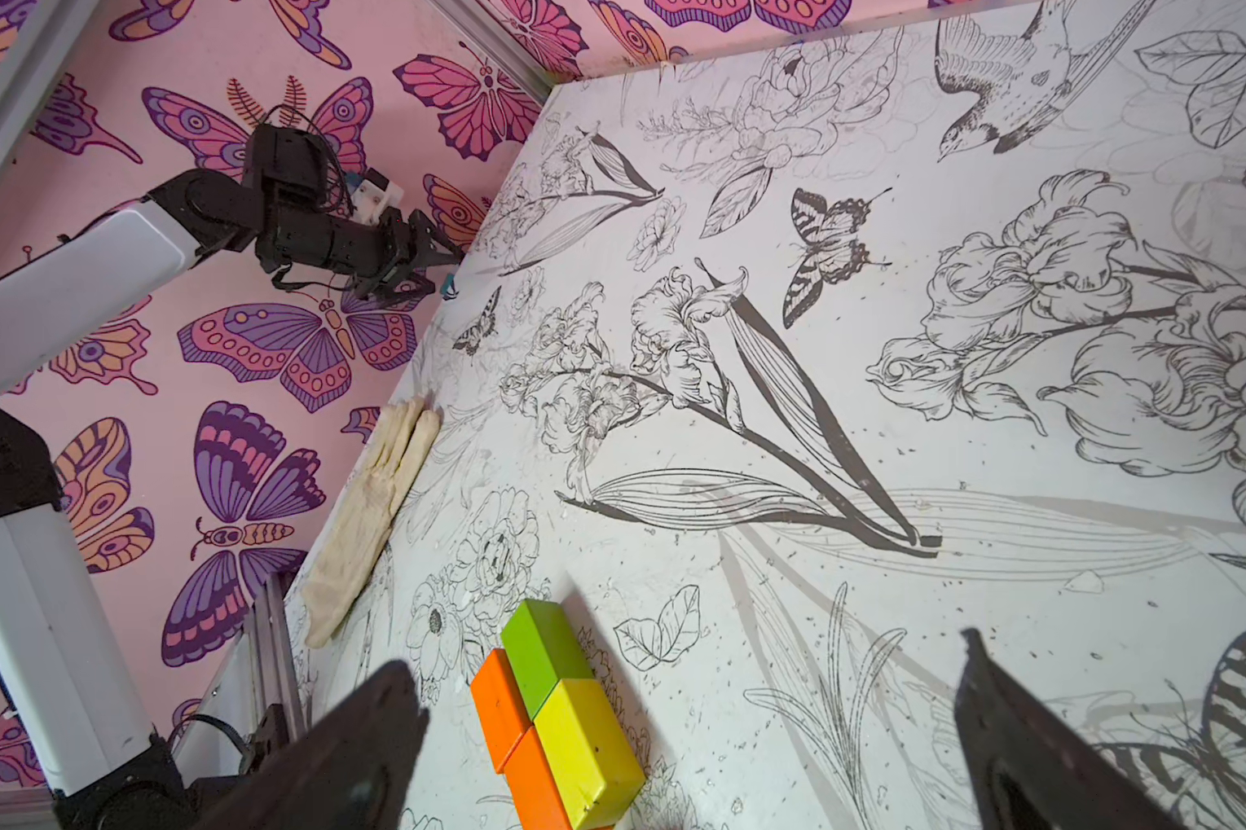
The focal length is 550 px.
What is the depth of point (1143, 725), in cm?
18.0
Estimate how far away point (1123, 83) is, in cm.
25.8
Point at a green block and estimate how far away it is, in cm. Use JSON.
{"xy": [546, 656], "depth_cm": 32.2}
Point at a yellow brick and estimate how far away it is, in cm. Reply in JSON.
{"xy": [595, 767], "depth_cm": 27.2}
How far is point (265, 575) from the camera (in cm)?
73.8
